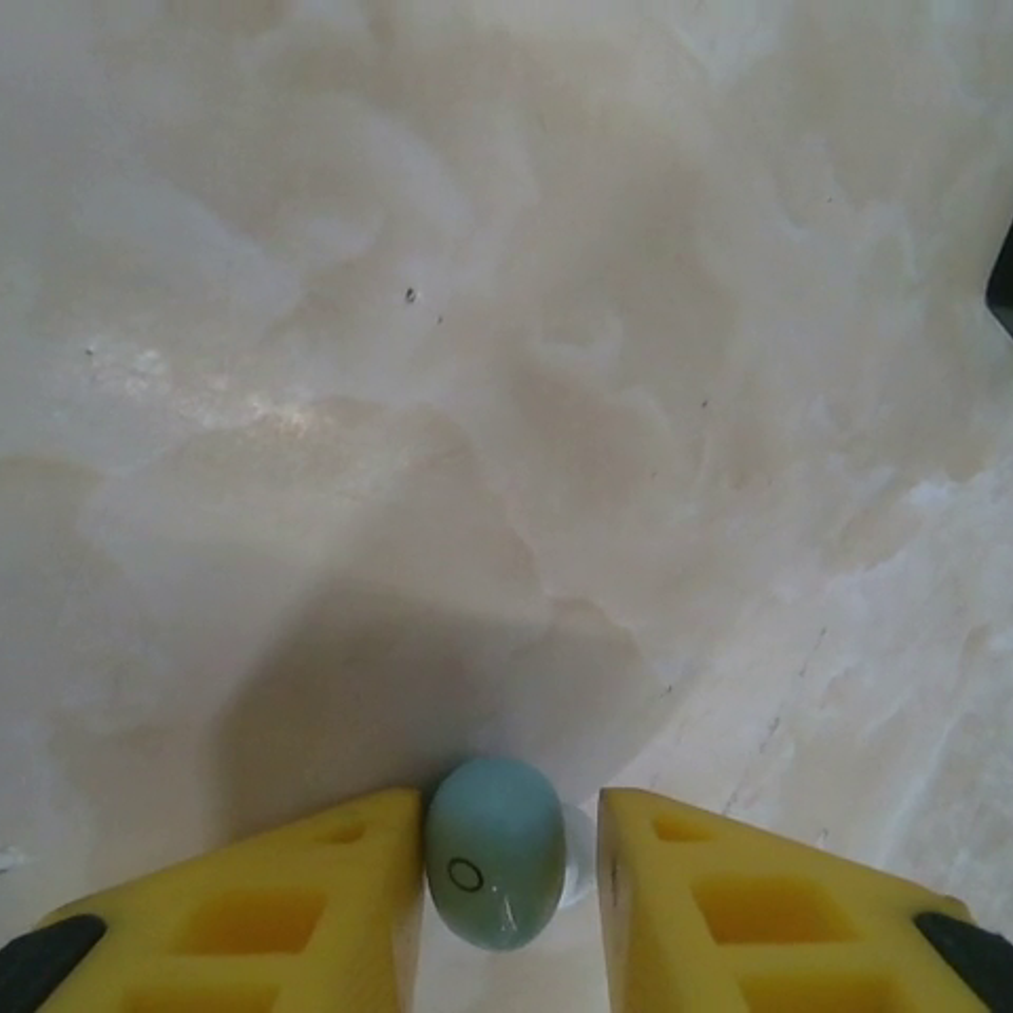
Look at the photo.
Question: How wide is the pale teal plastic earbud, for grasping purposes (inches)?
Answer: 0.6 inches

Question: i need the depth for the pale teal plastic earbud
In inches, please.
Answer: 3.3 inches

